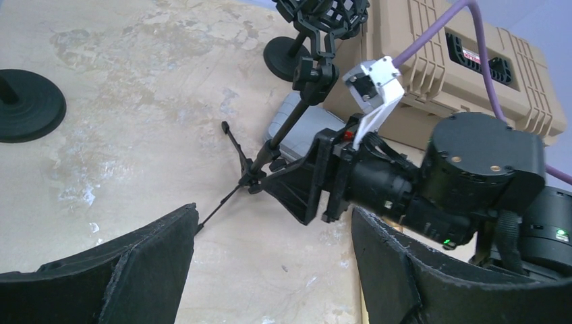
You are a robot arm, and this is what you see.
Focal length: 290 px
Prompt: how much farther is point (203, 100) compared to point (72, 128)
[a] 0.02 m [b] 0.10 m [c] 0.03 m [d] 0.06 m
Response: b

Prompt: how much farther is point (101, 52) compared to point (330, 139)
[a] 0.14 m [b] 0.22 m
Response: b

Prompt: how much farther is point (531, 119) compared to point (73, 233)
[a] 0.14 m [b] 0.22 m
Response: a

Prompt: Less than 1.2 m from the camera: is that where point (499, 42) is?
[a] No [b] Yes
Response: b

